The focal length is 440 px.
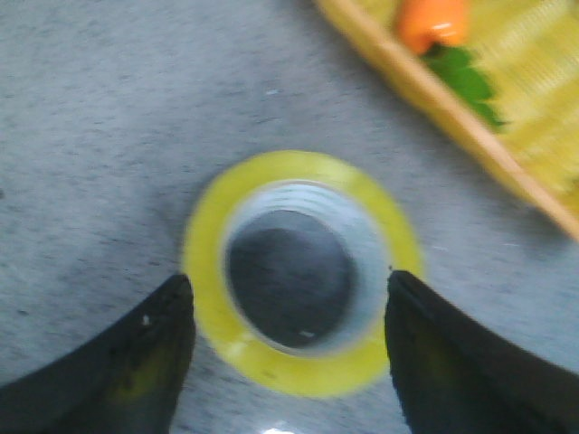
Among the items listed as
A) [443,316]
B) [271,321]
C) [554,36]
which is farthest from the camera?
[554,36]

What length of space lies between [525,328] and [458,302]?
4.4cm

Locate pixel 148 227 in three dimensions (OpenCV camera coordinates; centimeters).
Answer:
(-7.7, 1.5, 24.3)

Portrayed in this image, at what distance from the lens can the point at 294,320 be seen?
24.4 cm

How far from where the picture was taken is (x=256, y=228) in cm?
25.4

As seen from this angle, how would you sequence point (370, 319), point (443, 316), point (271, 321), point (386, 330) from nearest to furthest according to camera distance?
1. point (443, 316)
2. point (386, 330)
3. point (370, 319)
4. point (271, 321)

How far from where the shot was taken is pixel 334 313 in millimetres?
249

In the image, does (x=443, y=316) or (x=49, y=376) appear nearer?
(x=49, y=376)

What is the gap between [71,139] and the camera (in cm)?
24.9

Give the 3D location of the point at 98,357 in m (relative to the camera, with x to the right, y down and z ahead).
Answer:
(-0.031, 0.026, 0.072)

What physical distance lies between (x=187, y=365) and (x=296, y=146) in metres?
0.185

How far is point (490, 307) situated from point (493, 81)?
0.152 m

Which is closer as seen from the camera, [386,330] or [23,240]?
[386,330]

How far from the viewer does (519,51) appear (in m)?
0.319

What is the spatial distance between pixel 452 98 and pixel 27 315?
238 mm

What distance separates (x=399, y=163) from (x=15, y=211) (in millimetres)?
218

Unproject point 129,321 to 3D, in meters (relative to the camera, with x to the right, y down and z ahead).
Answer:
(-0.031, 0.024, 0.086)

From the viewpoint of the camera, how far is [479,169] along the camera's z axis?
29.2 centimetres

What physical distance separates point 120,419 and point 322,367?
13.9 centimetres

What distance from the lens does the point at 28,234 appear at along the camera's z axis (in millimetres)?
230

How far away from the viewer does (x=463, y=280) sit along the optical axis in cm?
26.8

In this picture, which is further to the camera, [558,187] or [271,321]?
[558,187]

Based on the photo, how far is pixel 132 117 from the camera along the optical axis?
259 mm
